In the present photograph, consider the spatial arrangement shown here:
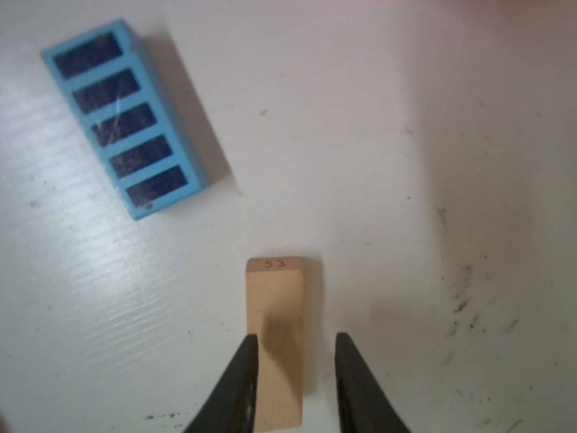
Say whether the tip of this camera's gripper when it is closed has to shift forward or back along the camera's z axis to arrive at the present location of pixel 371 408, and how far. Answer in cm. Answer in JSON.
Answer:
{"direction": "back", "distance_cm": 3.3}

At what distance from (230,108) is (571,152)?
0.619ft

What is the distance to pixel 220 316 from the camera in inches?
4.77

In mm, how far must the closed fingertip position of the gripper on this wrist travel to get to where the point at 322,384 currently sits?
64

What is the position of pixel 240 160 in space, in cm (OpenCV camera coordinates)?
(-2.1, -2.3, 10.5)

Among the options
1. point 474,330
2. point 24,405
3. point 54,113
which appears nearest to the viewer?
point 54,113

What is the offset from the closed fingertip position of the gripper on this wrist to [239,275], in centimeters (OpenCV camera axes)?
(-2.5, -2.3, 2.2)

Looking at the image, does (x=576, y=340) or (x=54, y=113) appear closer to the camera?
(x=54, y=113)

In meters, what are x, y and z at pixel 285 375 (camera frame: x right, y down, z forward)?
(-0.001, 0.065, 0.108)

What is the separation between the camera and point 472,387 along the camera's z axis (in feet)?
0.526

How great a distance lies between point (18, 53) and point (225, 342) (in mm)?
137

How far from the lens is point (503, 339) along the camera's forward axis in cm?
15.6

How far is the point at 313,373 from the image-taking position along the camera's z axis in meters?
0.139

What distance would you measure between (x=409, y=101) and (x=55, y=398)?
211mm

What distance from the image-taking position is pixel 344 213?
4.71 inches

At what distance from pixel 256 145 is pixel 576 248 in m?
0.208

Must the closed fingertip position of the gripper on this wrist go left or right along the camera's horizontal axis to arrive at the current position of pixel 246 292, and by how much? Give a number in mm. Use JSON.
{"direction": "left", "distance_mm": 19}

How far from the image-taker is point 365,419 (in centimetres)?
6.1

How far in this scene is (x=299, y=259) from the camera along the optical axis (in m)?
0.115

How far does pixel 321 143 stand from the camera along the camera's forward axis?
0.360 ft

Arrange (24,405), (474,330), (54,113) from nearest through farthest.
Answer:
(54,113)
(24,405)
(474,330)

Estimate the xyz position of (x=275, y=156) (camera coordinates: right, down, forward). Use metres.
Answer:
(-0.006, -0.025, 0.107)

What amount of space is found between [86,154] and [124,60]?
3.9 cm

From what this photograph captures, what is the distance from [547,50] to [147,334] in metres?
0.238

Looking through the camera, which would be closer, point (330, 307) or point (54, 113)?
point (54, 113)

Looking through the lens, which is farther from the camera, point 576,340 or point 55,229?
point 576,340

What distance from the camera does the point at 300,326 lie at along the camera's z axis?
0.342 feet
